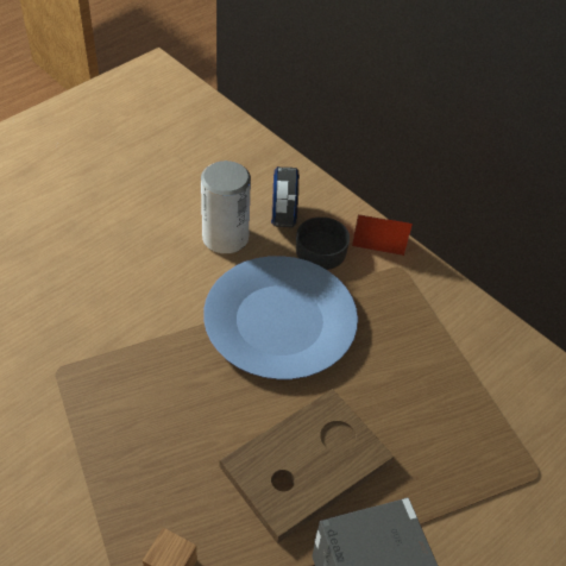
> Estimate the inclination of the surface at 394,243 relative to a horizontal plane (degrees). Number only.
90
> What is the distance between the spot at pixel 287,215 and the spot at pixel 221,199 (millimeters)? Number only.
114
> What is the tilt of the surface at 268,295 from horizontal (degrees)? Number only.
0
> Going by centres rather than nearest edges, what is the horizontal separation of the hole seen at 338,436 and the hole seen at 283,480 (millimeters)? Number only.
86
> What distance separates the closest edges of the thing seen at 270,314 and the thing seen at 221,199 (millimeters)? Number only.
33
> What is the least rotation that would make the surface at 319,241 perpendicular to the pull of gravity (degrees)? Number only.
0
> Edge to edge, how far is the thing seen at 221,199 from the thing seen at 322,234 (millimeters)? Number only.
67
